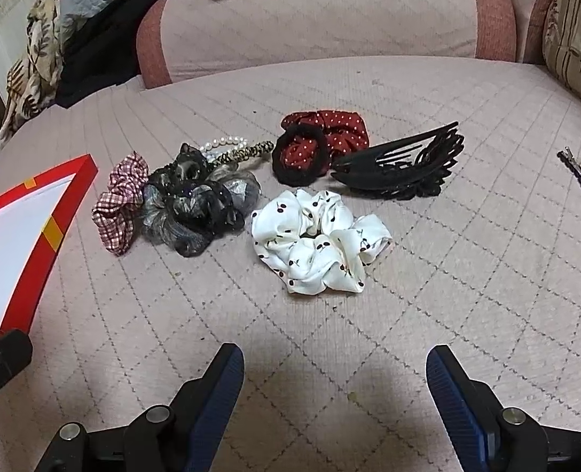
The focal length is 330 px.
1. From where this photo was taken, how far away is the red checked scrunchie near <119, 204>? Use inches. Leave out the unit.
8.9
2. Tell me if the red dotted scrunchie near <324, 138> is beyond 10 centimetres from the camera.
Yes.
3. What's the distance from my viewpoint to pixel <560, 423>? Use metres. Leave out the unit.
0.107
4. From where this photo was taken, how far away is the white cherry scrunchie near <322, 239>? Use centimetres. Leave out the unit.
18.5
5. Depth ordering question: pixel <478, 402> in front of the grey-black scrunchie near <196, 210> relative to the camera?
Yes.
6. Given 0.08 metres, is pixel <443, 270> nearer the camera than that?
No.
